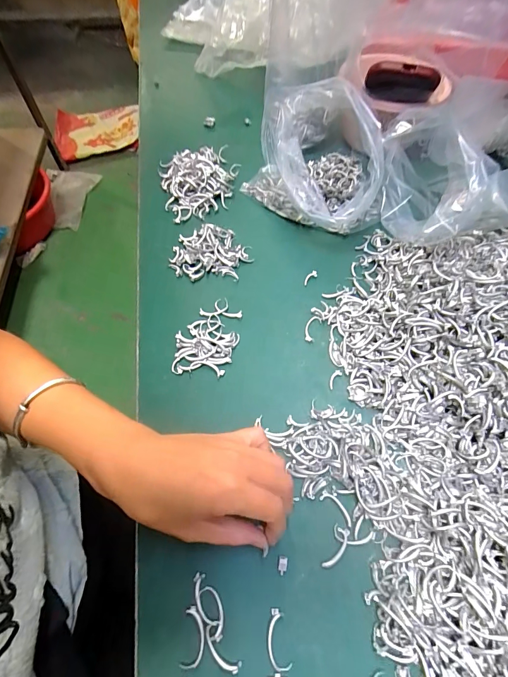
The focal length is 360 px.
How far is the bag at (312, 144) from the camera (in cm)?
42.8
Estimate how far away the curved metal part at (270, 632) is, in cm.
23.2
